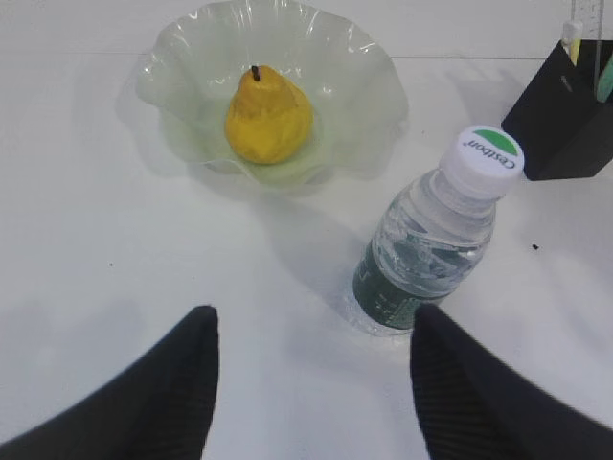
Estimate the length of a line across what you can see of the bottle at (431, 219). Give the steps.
Real size ≈ 5.6 cm
Edge pixels: (398, 193), (480, 258)
Apparent size = √((480 - 398)² + (258 - 193)²) = 105 px
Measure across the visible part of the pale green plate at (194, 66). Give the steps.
Real size ≈ 21.5 cm
Edge pixels: (149, 54), (399, 128)
Apparent size = √((399 - 149)² + (128 - 54)²) = 261 px
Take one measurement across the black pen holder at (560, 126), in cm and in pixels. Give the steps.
Real size ≈ 11.5 cm
Edge pixels: (553, 50), (561, 178)
Apparent size = √((561 - 553)² + (178 - 50)²) = 128 px
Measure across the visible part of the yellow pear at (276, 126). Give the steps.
Real size ≈ 6.6 cm
Edge pixels: (234, 96), (301, 143)
Apparent size = √((301 - 234)² + (143 - 96)²) = 82 px
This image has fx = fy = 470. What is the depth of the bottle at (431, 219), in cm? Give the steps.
Distance = focal length × real size / apparent size = 470 × 5.6 / 105 = 25.1 cm
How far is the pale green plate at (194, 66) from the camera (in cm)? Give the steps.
Distance = focal length × real size / apparent size = 470 × 21.5 / 261 = 38.7 cm
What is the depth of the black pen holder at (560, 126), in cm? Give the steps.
Distance = focal length × real size / apparent size = 470 × 11.5 / 128 = 42.2 cm
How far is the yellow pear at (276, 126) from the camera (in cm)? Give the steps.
Distance = focal length × real size / apparent size = 470 × 6.6 / 82 = 37.8 cm
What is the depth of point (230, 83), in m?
0.445
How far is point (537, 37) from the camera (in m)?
0.567
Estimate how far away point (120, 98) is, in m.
0.428
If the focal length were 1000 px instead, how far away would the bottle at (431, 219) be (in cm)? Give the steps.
Distance = focal length × real size / apparent size = 1000 × 5.6 / 105 = 53.3 cm
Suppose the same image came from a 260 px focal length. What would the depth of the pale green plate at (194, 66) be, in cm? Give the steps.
Distance = focal length × real size / apparent size = 260 × 21.5 / 261 = 21.4 cm
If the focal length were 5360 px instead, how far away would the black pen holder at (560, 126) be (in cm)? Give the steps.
Distance = focal length × real size / apparent size = 5360 × 11.5 / 128 = 481.6 cm
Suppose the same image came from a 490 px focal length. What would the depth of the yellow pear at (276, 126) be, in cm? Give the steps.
Distance = focal length × real size / apparent size = 490 × 6.6 / 82 = 39.4 cm
